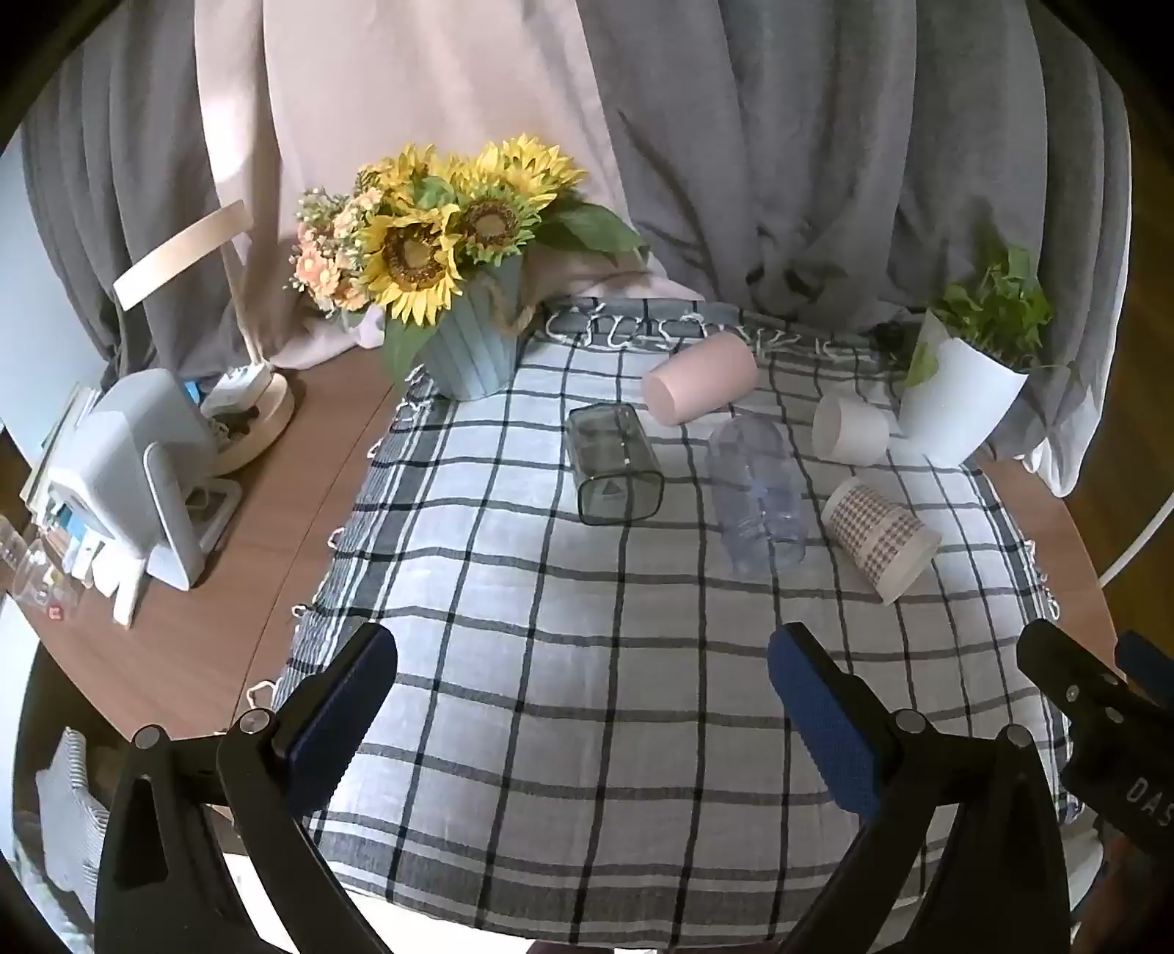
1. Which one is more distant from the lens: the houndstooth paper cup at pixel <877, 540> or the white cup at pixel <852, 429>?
Seen from the camera, of the houndstooth paper cup at pixel <877, 540> and the white cup at pixel <852, 429> the further one is the white cup.
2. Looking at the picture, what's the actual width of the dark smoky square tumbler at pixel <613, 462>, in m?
The estimated width of the dark smoky square tumbler at pixel <613, 462> is 0.063 meters.
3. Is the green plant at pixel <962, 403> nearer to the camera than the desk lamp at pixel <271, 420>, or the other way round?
Weighing the desk lamp at pixel <271, 420> against the green plant at pixel <962, 403> for camera distance, the nearer is the green plant.
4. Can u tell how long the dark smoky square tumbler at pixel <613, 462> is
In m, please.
The longest side of the dark smoky square tumbler at pixel <613, 462> is approximately 0.104 meters.
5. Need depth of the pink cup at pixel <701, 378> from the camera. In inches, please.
The pink cup at pixel <701, 378> sits 16.1 inches from the camera.
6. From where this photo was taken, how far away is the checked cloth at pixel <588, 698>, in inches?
Measured from the camera, the checked cloth at pixel <588, 698> is 10.8 inches away.
